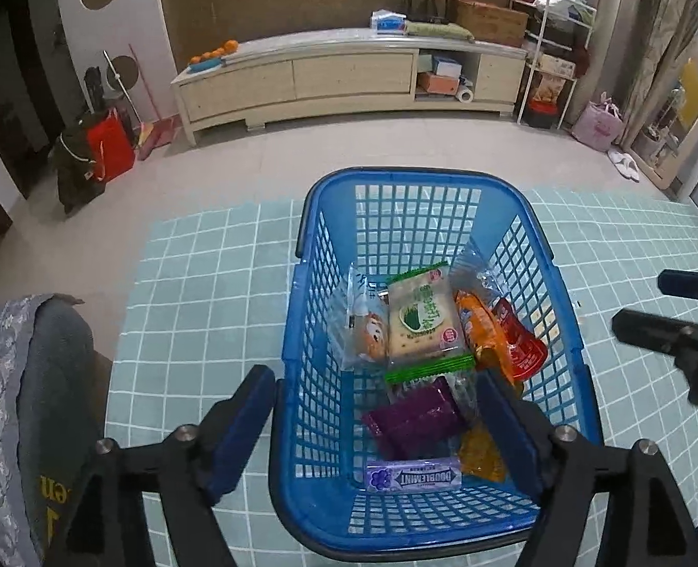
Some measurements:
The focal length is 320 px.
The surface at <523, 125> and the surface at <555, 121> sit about 8.9 in from each other.
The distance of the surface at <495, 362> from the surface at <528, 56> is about 65.9 in.
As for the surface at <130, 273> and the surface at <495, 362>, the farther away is the surface at <130, 273>.
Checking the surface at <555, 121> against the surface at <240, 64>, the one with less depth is the surface at <240, 64>.
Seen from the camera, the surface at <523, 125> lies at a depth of 53.8 in.
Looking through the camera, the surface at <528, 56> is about 42.5 in away.
